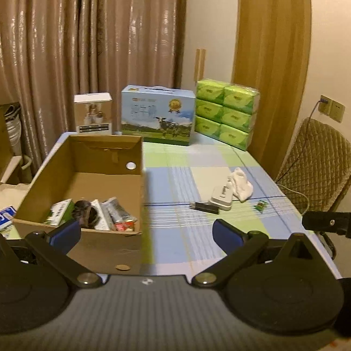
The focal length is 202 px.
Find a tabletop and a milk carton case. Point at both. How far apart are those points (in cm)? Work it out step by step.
Tabletop: at (187, 238), depth ≈ 42.7 cm
Milk carton case: at (157, 117), depth ≈ 74.8 cm
Offset in the image plane ≈ 35.7 cm
Depth offset = 74.8 - 42.7 = 32.1 cm
Total distance = sqrt(offset in the image plane^2 + depth offset^2) = sqrt(35.7^2 + 32.1^2) = 48.0 cm
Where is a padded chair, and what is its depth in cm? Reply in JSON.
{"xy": [317, 165], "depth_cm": 73.2}
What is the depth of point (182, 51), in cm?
138.6
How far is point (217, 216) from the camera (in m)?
0.489
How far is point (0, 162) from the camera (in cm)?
107.6
